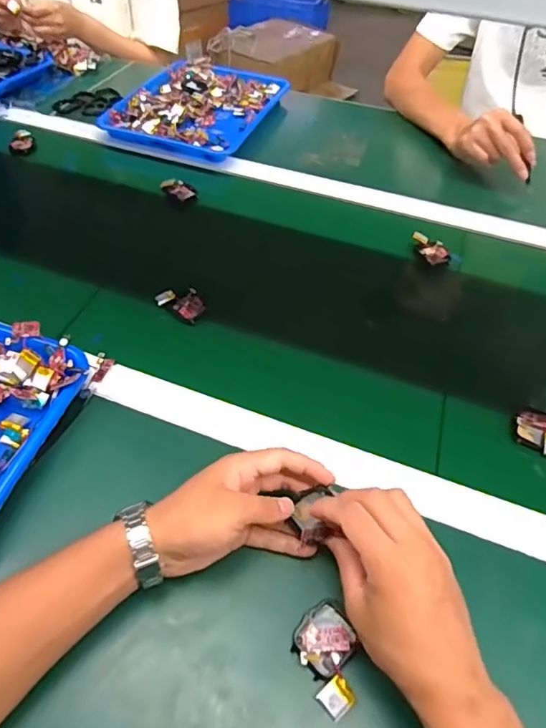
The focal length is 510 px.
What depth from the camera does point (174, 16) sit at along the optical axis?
1.016 m

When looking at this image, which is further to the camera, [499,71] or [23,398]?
[499,71]

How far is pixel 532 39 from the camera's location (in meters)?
0.831

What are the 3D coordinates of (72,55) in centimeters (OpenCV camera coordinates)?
(-39.5, -60.9, 92.1)

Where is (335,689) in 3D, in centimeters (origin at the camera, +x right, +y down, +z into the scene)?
(4.0, 21.8, 37.3)

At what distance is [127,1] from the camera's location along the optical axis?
97.4 cm

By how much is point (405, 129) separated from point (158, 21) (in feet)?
1.927

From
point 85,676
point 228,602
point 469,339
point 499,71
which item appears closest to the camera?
point 85,676

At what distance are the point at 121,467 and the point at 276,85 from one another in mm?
754

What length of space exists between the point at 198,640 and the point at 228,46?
2.308 meters

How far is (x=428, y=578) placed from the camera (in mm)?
334

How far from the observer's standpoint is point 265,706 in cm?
36.8

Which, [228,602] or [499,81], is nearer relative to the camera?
[228,602]

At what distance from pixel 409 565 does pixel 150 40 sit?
114.3cm

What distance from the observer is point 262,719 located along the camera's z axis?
1.197 ft

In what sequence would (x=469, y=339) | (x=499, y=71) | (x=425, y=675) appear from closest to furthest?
(x=425, y=675), (x=499, y=71), (x=469, y=339)

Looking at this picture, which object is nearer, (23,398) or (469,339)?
(23,398)

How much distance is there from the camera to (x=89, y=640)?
0.369 meters

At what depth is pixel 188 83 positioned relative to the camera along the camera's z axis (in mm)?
880

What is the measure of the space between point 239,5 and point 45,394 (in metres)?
2.454

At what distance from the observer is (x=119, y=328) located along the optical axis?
55.9cm

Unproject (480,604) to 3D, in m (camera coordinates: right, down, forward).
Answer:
(0.167, 0.193, 0.452)

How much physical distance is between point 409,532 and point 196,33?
248.1 cm
